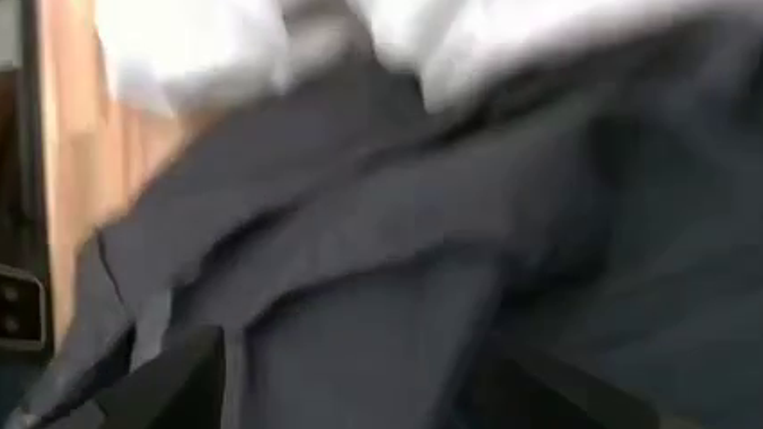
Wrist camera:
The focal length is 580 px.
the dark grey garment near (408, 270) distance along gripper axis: 6.4 centimeters
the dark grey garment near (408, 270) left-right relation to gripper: Right
